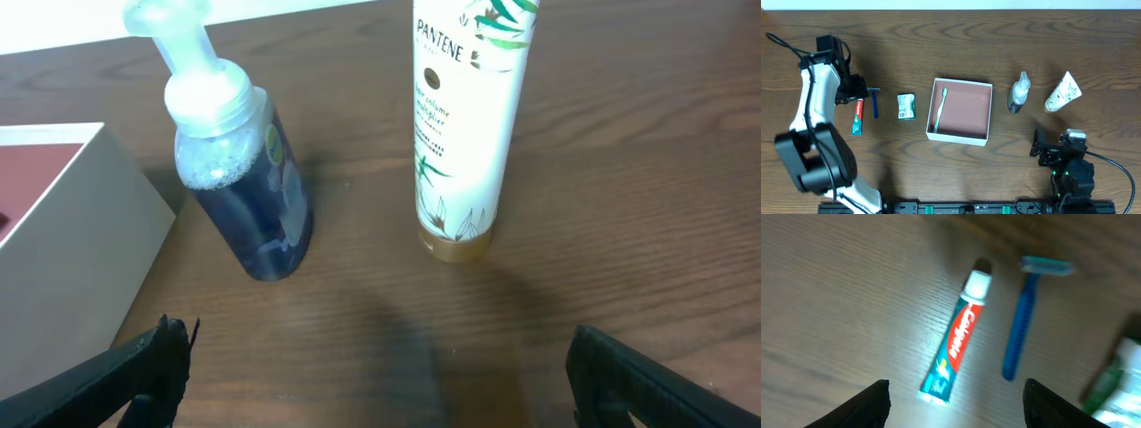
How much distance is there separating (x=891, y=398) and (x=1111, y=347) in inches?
9.09

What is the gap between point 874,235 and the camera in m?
0.165

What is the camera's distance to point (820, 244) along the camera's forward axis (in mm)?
173

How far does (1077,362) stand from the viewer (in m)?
0.181

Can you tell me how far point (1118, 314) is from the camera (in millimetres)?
162

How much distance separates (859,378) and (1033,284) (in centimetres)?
20.7

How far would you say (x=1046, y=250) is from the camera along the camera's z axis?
0.502 feet

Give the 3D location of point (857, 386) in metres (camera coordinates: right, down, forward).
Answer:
(-0.111, 0.076, 0.224)

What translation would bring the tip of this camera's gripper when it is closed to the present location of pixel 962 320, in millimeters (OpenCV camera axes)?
(9, -35, 64)

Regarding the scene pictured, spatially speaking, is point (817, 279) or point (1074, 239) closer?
point (1074, 239)

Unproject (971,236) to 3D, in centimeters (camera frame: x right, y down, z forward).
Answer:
(1.5, -6.9, 15.6)

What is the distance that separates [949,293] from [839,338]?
129 millimetres

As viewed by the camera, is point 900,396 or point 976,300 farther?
point 900,396

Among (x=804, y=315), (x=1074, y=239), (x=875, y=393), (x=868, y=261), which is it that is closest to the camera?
(x=875, y=393)

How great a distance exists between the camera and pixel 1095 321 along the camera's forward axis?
16.7 centimetres

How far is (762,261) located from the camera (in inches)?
7.31

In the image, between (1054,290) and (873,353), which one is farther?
(873,353)

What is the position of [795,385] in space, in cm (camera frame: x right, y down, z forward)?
(-19.5, 8.0, 23.6)

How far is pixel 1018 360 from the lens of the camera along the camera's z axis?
185mm

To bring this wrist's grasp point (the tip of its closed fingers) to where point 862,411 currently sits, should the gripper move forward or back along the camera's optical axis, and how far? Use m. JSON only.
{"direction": "back", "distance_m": 0.023}

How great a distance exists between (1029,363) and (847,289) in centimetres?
19.0

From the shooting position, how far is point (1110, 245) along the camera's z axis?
146 millimetres

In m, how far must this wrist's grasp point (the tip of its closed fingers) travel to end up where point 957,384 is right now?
0.116

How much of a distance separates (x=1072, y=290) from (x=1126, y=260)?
4.3 cm

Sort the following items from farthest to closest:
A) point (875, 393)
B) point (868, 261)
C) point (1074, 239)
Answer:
point (868, 261)
point (1074, 239)
point (875, 393)

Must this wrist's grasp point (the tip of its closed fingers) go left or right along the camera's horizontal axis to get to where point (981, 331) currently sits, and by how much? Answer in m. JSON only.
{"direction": "right", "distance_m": 0.028}

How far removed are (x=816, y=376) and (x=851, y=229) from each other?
0.174 metres
